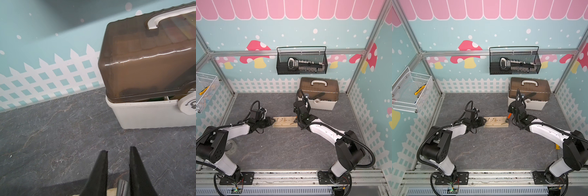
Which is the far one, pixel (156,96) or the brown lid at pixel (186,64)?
pixel (156,96)

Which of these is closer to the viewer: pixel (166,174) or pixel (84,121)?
pixel (166,174)

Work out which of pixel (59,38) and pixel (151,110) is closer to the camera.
pixel (151,110)

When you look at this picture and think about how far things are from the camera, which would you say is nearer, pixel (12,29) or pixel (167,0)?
pixel (167,0)

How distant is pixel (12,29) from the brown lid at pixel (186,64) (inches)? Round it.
about 18 in

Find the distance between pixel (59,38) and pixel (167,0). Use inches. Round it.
about 13 in

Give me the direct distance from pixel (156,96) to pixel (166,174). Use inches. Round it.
about 7 in

